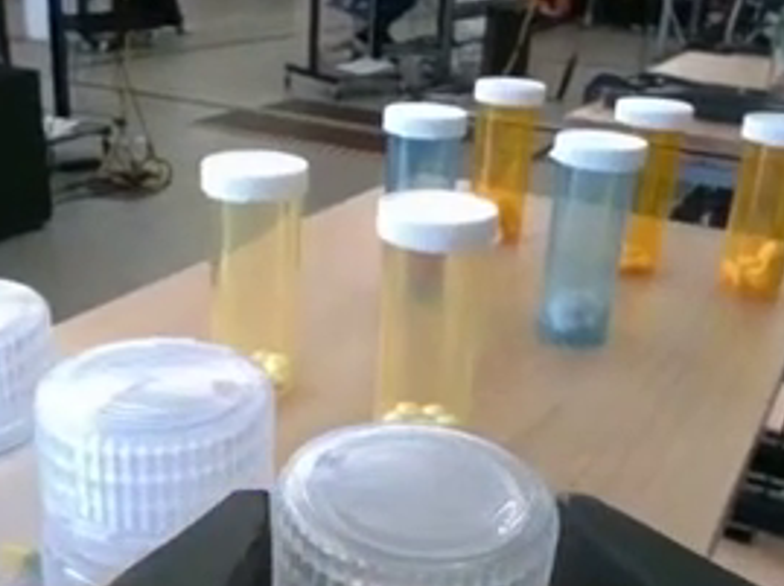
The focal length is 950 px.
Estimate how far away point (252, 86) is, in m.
4.858
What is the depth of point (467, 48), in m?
5.195
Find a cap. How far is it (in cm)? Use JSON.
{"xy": [415, 526], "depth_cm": 10.1}
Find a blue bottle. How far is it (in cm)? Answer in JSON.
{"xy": [598, 158], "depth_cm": 27.1}
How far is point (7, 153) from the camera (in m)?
3.028
